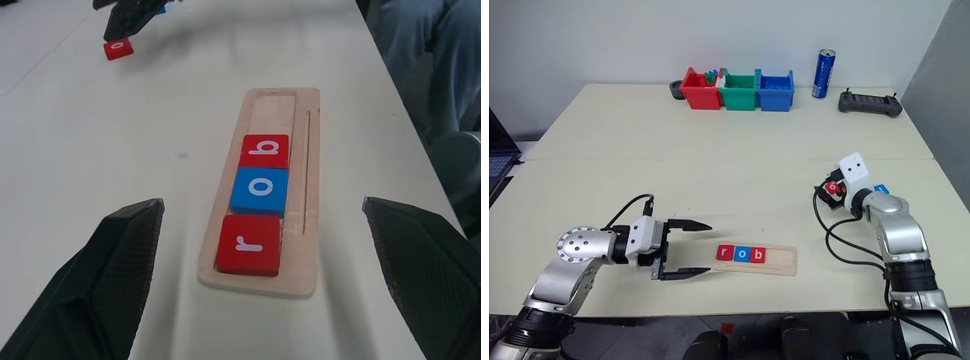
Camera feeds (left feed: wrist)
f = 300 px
Prompt: width check, the long pale wooden tray at [298, 254] vs 0.03 meters: is it wider
Response: yes

Prompt: Need depth of the long pale wooden tray at [298, 254] from the camera. Measure in meters.
Response: ~0.139 meters

